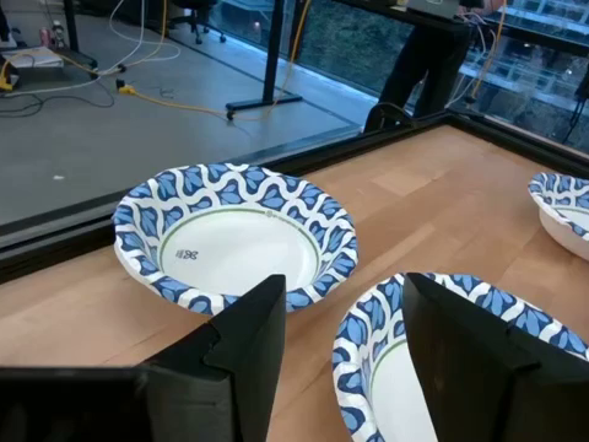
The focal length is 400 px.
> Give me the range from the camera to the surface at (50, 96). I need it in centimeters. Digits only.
250.2
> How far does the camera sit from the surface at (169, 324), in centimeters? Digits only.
26.3
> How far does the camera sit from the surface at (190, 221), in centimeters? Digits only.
34.8
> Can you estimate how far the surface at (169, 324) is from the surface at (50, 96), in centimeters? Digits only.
278.0
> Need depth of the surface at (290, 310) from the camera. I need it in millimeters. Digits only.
240
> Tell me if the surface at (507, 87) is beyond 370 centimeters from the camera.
No.
